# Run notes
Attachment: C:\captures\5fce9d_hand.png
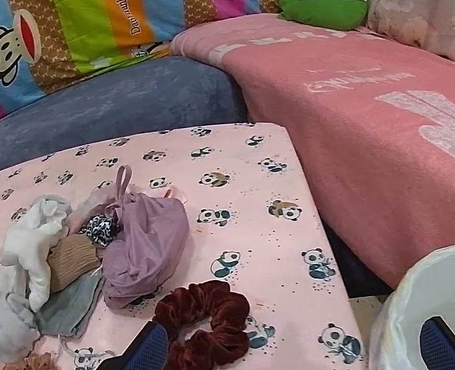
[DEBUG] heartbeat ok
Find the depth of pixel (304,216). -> Pixel (304,216) has a depth from the camera of 31.8 centimeters.
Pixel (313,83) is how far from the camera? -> The range from the camera to pixel (313,83) is 52.4 centimeters.
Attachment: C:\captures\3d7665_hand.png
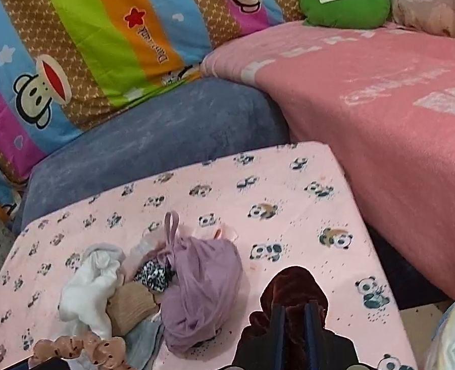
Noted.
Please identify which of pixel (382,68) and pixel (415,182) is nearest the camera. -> For pixel (382,68) versus pixel (415,182), closer to the camera is pixel (415,182).
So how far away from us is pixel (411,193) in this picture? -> In camera coordinates, pixel (411,193) has a depth of 39.6 centimeters.
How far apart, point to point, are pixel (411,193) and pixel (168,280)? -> A straight line from pixel (411,193) to pixel (168,280) would be 34.7 centimeters long.
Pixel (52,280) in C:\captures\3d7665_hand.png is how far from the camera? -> Pixel (52,280) in C:\captures\3d7665_hand.png lies at roughly 41.5 centimeters from the camera.
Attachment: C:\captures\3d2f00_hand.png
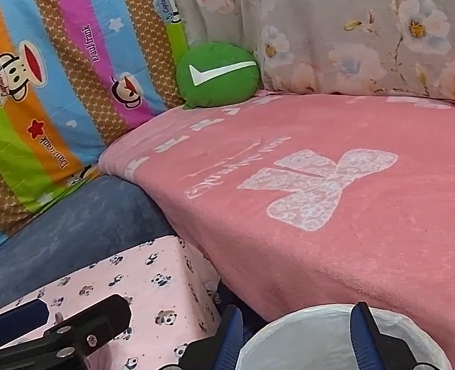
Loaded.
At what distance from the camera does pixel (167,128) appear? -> The z-distance from the camera to pixel (167,128) is 115.1 centimeters.
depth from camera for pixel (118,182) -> Along the camera's viewing axis, pixel (118,182) is 101.2 centimeters out.
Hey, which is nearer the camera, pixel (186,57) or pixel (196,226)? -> Comparing pixel (186,57) and pixel (196,226), the smaller distance from the camera belongs to pixel (196,226).
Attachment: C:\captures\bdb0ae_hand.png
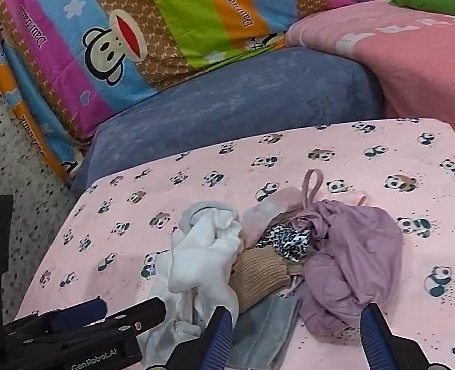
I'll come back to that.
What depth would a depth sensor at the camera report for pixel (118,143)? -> The camera sees pixel (118,143) at a depth of 71.4 centimeters.
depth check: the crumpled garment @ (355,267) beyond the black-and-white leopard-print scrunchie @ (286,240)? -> no
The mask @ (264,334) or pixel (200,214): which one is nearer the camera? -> Checking the mask @ (264,334) against pixel (200,214), the one with less depth is the mask @ (264,334).
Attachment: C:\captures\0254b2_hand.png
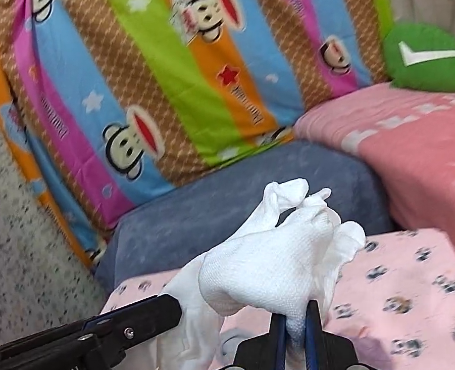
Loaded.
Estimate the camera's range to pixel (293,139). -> Seen from the camera, pixel (293,139) lies at a depth of 110.0 centimeters.
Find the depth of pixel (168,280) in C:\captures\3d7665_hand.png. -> Seen from the camera, pixel (168,280) in C:\captures\3d7665_hand.png lies at a depth of 30.6 centimeters.
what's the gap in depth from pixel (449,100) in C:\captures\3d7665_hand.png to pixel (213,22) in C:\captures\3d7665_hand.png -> With pixel (449,100) in C:\captures\3d7665_hand.png set to zero depth, pixel (213,22) in C:\captures\3d7665_hand.png sits at 57.3 centimeters.
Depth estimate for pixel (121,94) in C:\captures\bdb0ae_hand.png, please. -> Measured from the camera, pixel (121,94) in C:\captures\bdb0ae_hand.png is 90.4 centimeters away.
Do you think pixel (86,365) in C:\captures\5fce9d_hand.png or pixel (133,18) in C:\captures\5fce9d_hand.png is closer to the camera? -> Of pixel (133,18) in C:\captures\5fce9d_hand.png and pixel (86,365) in C:\captures\5fce9d_hand.png, the one nearer the lens is pixel (86,365) in C:\captures\5fce9d_hand.png.
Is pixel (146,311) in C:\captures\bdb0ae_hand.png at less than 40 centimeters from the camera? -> yes
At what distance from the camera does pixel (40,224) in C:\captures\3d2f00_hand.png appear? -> The camera sees pixel (40,224) in C:\captures\3d2f00_hand.png at a depth of 97.8 centimeters.
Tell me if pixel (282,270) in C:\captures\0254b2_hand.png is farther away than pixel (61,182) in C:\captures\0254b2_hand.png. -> no
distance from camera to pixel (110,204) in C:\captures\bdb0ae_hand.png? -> Measured from the camera, pixel (110,204) in C:\captures\bdb0ae_hand.png is 51.5 centimeters away.
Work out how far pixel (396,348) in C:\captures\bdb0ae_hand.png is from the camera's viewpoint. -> Seen from the camera, pixel (396,348) in C:\captures\bdb0ae_hand.png lies at a depth of 7.6 centimeters.
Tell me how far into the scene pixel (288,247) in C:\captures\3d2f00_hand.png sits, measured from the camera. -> The camera's distance to pixel (288,247) in C:\captures\3d2f00_hand.png comes out to 42.0 centimeters.
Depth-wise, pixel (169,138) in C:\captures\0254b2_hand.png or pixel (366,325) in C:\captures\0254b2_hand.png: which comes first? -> Between pixel (366,325) in C:\captures\0254b2_hand.png and pixel (169,138) in C:\captures\0254b2_hand.png, the nearer to the camera turns out to be pixel (366,325) in C:\captures\0254b2_hand.png.
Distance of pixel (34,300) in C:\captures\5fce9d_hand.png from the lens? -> Pixel (34,300) in C:\captures\5fce9d_hand.png has a depth from the camera of 23.2 centimeters.
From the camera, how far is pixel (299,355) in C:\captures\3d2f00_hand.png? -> In camera coordinates, pixel (299,355) in C:\captures\3d2f00_hand.png has a depth of 35.3 centimeters.
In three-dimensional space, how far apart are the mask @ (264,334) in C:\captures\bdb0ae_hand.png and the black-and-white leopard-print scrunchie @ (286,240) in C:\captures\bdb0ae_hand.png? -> The real-world distance between the mask @ (264,334) in C:\captures\bdb0ae_hand.png and the black-and-white leopard-print scrunchie @ (286,240) in C:\captures\bdb0ae_hand.png is approximately 8.1 centimeters.
